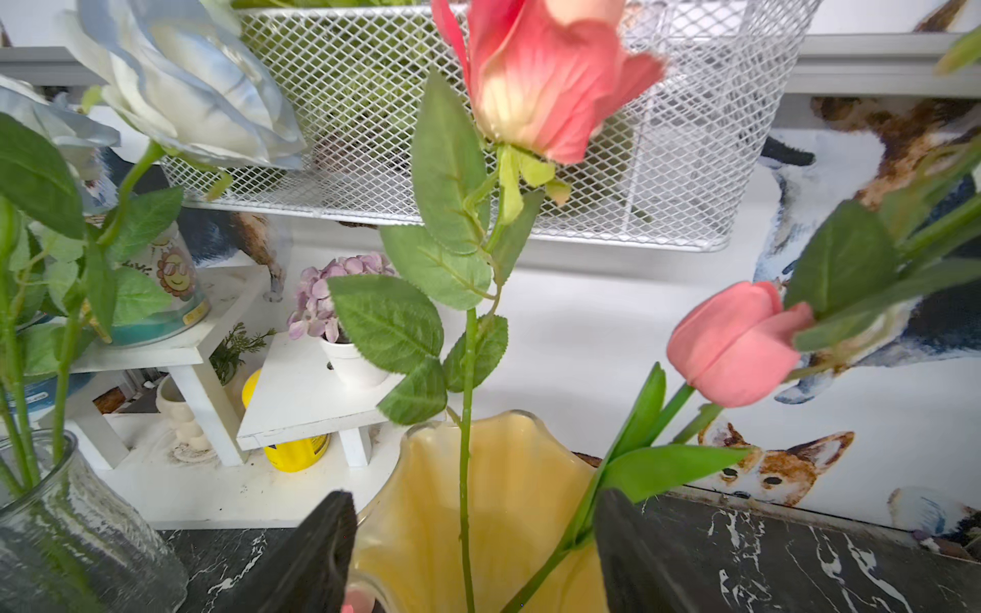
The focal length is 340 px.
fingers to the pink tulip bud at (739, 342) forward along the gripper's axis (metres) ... 0.04
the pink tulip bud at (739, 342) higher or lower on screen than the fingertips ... higher
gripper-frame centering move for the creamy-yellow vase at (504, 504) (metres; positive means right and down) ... [0.02, 0.13]
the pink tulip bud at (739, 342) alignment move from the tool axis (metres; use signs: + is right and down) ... [0.09, -0.02]
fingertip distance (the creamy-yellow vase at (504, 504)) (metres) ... 0.16
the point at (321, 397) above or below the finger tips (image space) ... above
